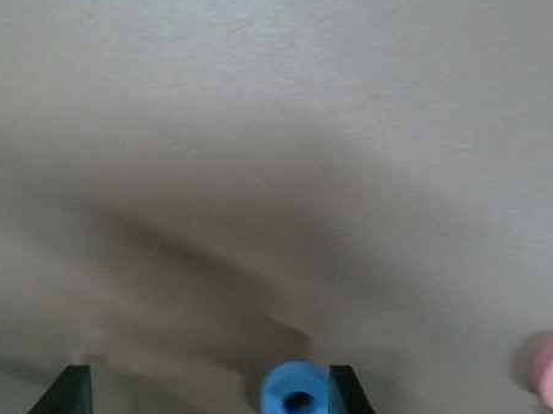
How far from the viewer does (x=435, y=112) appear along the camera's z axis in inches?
5.87

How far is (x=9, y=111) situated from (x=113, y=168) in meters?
0.04

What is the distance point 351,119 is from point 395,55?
23mm

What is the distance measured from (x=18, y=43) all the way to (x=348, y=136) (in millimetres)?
104

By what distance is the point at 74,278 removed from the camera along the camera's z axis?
0.15 m

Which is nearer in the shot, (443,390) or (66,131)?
(66,131)

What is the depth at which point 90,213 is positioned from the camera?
0.15 m

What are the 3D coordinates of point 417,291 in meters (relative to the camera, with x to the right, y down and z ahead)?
(0.047, 0.028, 0.161)

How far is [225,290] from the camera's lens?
156mm

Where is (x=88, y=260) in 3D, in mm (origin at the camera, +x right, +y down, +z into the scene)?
(-62, 18, 151)

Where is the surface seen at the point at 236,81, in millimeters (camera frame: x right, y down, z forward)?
(-12, -38, 142)

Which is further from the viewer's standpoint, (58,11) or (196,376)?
(196,376)

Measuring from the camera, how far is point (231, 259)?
154 mm

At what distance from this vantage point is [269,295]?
6.21 inches

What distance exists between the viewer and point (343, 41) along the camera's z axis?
0.467 ft

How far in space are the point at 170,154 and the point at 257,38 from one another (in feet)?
0.14

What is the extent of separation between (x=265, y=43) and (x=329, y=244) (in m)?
0.07

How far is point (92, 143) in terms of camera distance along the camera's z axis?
0.468 feet

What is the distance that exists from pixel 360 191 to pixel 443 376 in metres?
0.07

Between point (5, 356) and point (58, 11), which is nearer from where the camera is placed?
point (58, 11)

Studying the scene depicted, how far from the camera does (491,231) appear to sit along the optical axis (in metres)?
0.16
